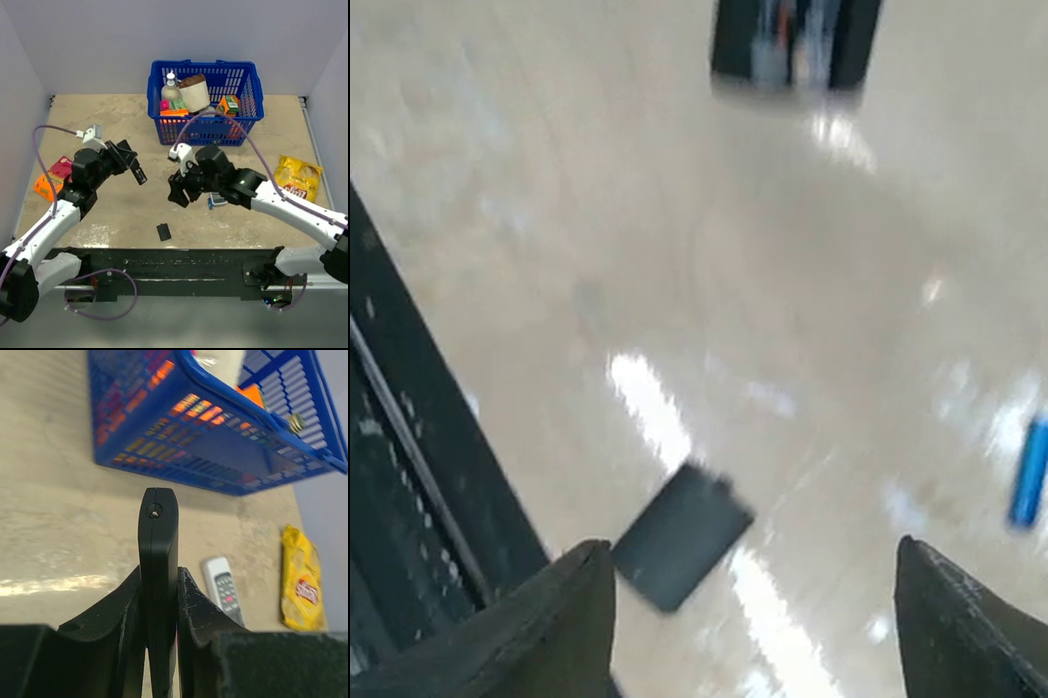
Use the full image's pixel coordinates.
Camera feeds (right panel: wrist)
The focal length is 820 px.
max dimension of the small black back cover at column 683, row 536 - 2 in
distance camera to the small black back cover at column 683, row 536 - 13 in
